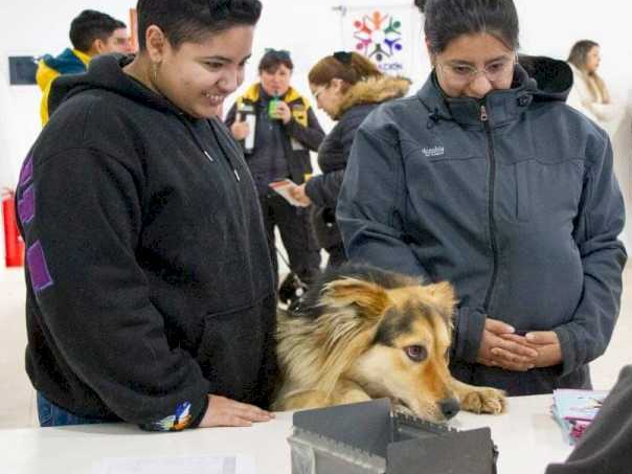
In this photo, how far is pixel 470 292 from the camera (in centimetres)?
242

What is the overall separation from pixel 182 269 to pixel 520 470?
752 millimetres

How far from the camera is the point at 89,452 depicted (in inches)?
82.4

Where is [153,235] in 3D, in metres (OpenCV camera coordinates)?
(-0.31, 0.00, 2.08)

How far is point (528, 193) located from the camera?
239cm

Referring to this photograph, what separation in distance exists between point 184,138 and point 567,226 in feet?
2.94

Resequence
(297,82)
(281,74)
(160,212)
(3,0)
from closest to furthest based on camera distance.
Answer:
(160,212) → (281,74) → (297,82) → (3,0)

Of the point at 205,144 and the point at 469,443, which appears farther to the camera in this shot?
the point at 205,144

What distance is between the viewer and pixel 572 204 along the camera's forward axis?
8.02ft

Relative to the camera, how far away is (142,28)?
212 cm

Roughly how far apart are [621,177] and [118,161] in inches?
323

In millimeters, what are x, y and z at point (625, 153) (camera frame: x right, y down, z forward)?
(2792, -757, 9561)

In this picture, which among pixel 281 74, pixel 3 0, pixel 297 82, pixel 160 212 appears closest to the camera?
pixel 160 212

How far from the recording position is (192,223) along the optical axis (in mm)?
2096

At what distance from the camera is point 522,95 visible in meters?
2.44

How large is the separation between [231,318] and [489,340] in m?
0.60

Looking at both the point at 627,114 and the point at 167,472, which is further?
the point at 627,114

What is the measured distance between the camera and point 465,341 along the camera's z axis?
2386 mm

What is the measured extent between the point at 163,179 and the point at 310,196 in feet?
9.02

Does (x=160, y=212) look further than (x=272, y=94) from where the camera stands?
No

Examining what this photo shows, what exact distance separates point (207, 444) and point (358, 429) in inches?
14.2

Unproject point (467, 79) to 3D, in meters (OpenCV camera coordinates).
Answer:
(0.34, -0.36, 2.40)

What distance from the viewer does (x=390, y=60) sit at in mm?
9130
